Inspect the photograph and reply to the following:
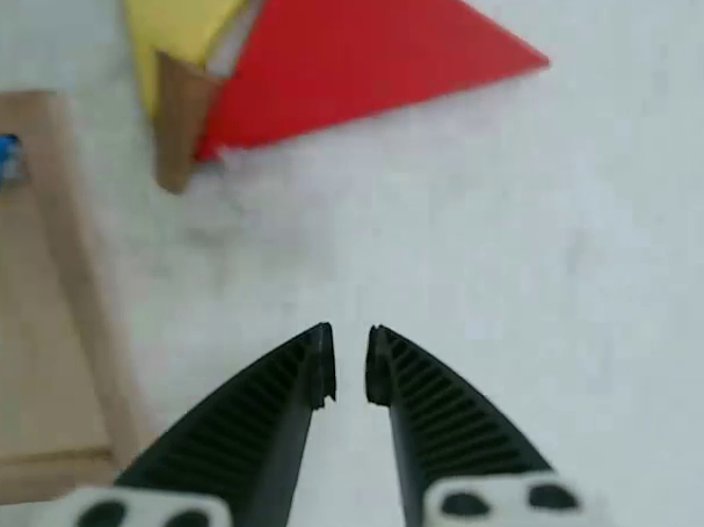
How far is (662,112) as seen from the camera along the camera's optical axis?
147mm

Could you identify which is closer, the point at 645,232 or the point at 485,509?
the point at 485,509

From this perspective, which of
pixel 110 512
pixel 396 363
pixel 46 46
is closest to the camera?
pixel 110 512

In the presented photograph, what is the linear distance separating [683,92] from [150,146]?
0.149m

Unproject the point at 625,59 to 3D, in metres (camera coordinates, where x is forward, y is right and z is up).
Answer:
(0.143, 0.074, 0.055)

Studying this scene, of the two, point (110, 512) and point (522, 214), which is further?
point (522, 214)

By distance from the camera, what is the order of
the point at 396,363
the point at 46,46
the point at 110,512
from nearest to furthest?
the point at 110,512 → the point at 396,363 → the point at 46,46

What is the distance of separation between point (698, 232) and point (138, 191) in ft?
0.540

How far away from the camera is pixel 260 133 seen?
14.1 centimetres

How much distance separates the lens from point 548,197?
0.153 metres

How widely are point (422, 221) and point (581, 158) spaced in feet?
0.157

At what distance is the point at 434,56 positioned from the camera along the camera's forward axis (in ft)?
0.443

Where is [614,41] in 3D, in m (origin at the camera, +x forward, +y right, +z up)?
(0.142, 0.070, 0.060)

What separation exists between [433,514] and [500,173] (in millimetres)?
105

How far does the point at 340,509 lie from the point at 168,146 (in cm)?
13.2

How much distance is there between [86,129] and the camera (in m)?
0.149

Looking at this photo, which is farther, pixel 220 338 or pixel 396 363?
pixel 220 338

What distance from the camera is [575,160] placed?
151 mm

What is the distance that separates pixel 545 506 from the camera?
75 millimetres

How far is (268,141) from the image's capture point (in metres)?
0.144

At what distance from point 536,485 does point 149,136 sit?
130 mm

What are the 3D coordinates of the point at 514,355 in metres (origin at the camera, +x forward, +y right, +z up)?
(0.167, 0.051, -0.029)

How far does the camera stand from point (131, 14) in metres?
0.133
